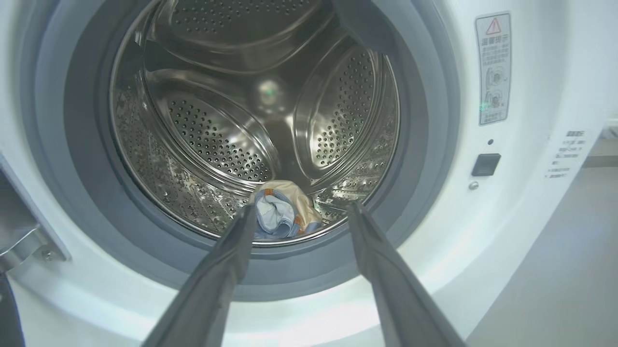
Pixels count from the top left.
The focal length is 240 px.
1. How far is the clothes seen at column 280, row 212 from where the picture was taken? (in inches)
16.4
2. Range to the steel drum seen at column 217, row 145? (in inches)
20.4
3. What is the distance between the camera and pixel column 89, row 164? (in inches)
8.0
